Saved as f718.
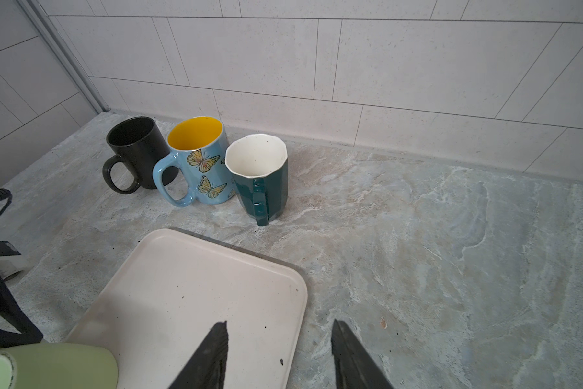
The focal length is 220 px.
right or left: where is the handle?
Left.
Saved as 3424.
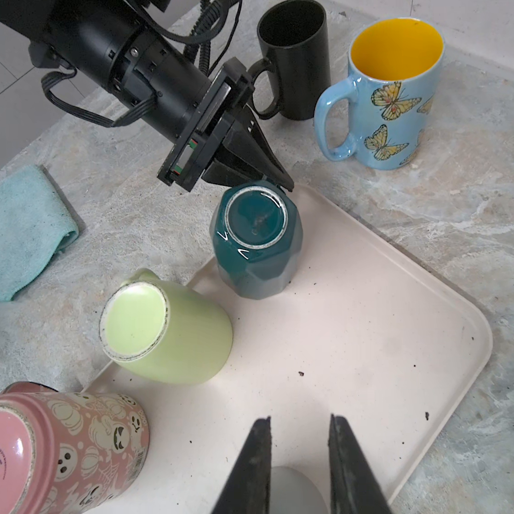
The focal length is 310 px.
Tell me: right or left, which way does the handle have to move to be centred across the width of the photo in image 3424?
Left.
